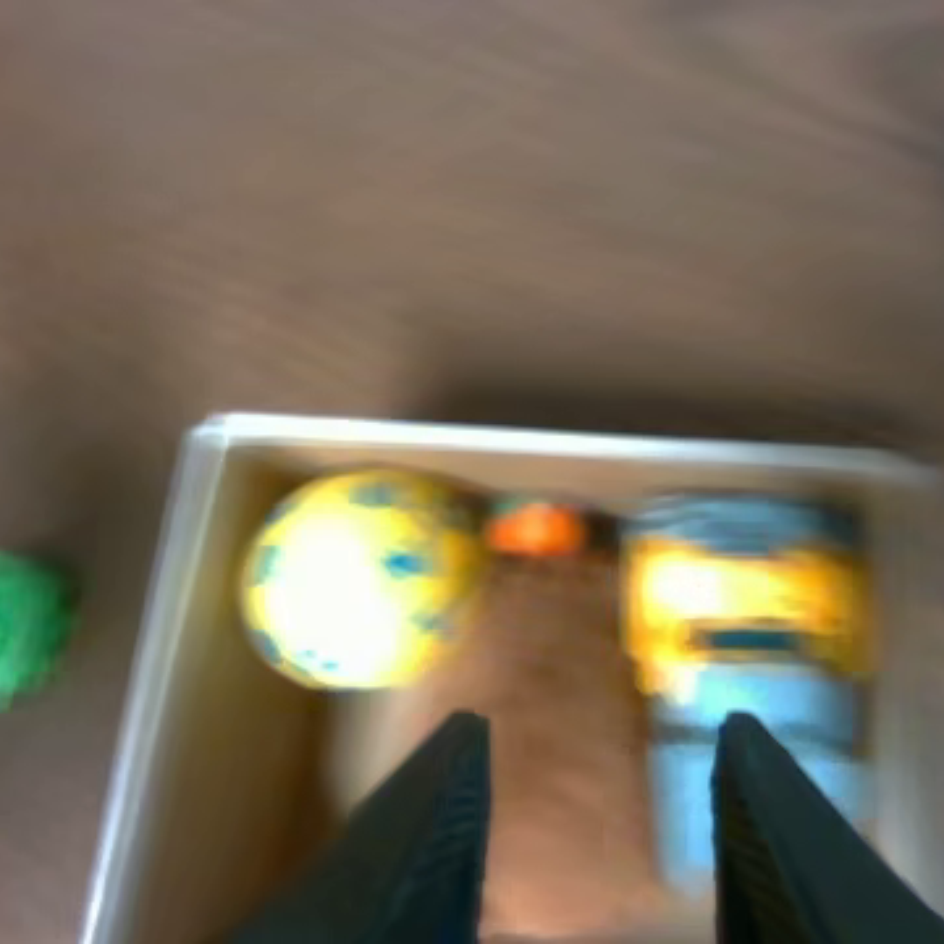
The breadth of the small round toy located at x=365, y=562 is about 0.064m.
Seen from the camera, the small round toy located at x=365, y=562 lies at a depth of 0.226m.
